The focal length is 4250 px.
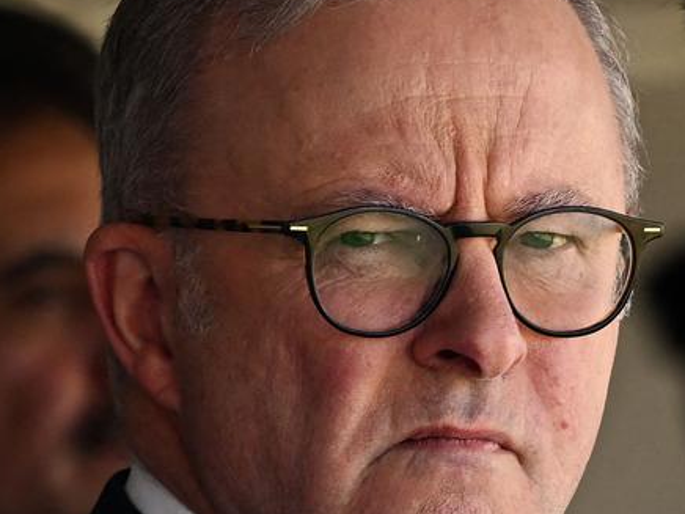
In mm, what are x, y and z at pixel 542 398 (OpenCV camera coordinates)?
(187, 132, 3964)

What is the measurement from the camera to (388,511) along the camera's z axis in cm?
384

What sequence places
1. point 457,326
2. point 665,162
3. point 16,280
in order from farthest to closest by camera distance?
point 665,162 > point 16,280 > point 457,326

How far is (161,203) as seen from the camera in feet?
13.5

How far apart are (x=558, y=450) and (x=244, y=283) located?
334 millimetres

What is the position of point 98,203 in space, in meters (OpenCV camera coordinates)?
(-0.35, -0.08, 6.15)

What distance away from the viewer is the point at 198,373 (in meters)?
4.04

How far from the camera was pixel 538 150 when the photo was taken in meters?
4.03

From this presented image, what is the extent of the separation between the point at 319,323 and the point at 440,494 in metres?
0.20

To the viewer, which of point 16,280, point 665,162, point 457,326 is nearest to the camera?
point 457,326

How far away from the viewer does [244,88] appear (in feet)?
13.2

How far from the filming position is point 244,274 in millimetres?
3989

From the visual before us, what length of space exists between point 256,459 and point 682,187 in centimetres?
458

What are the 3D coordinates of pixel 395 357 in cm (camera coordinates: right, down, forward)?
(5, 9, 386)

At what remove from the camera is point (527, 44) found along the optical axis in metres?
4.14

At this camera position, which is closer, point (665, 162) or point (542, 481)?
point (542, 481)

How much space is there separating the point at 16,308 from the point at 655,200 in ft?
8.27

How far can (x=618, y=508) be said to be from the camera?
8.37m

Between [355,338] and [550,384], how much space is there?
214 millimetres

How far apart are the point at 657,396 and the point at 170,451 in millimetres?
4269

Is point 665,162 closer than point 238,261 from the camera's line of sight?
No

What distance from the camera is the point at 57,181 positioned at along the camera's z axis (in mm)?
6155

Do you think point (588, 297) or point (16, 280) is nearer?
point (588, 297)
